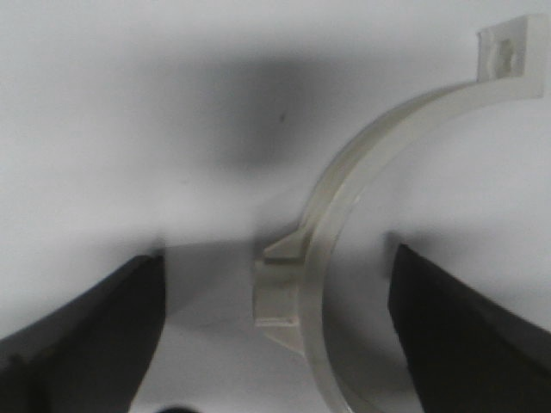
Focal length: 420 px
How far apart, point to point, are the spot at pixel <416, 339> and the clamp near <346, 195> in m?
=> around 0.039 m
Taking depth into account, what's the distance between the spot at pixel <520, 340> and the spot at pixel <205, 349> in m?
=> around 0.090 m
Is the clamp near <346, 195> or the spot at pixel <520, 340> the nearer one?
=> the spot at pixel <520, 340>
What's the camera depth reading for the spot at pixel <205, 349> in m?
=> around 0.131 m
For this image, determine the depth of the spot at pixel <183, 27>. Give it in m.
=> around 0.117 m
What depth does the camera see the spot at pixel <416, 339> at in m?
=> around 0.104 m
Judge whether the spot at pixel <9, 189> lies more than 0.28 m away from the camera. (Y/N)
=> N
